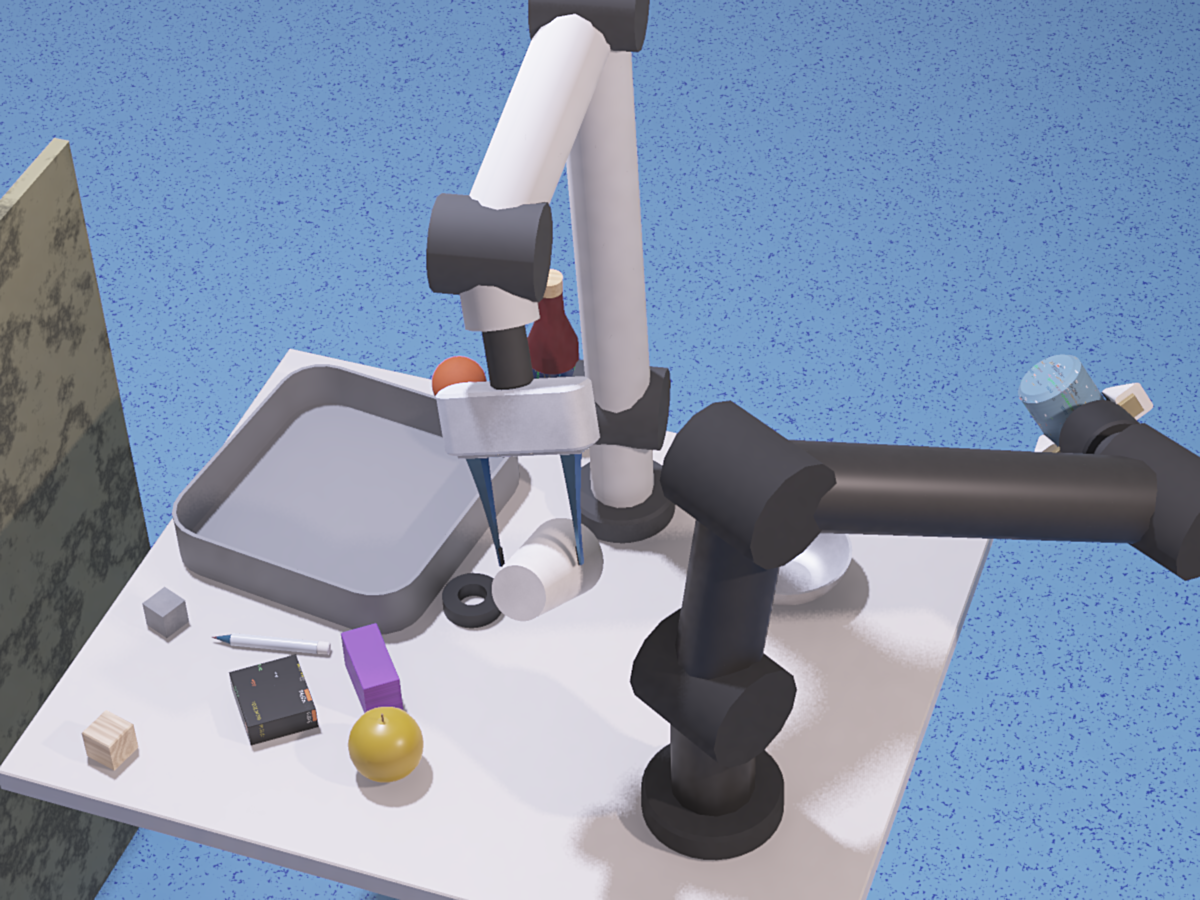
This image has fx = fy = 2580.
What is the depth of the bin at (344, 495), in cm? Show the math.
Real span ≈ 32.0 cm
Endpoints: (219, 450), (476, 542)
Span in the image = √((476 - 219)² + (542 - 450)²) = 273 px
Distance = focal length × real span / span in the image = 2580 × 32.0 / 273 = 302.4 cm
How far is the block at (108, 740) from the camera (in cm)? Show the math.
Real span ≈ 5.3 cm
Endpoints: (92, 757), (128, 721)
Span in the image = √((128 - 92)² + (757 - 721)²) = 51 px
Distance = focal length × real span / span in the image = 2580 × 5.3 / 51 = 268.1 cm
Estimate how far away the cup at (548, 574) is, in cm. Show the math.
Real span ≈ 7.0 cm
Endpoints: (521, 547), (573, 598)
Span in the image = √((573 - 521)² + (598 - 547)²) = 73 px
Distance = focal length × real span / span in the image = 2580 × 7.0 / 73 = 247.4 cm
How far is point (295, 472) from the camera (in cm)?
298.4
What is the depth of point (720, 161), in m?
4.843
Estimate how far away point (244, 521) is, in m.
2.925
